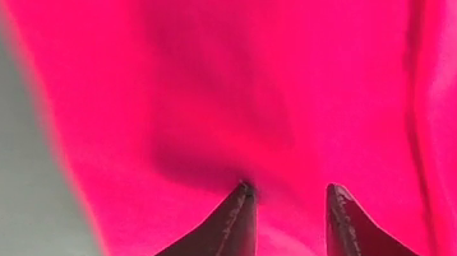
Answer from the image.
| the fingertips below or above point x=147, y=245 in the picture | above |
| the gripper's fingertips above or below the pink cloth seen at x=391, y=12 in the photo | below |
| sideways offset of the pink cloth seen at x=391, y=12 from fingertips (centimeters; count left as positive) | -3.0 |
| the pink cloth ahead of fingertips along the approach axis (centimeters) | 4.1 |
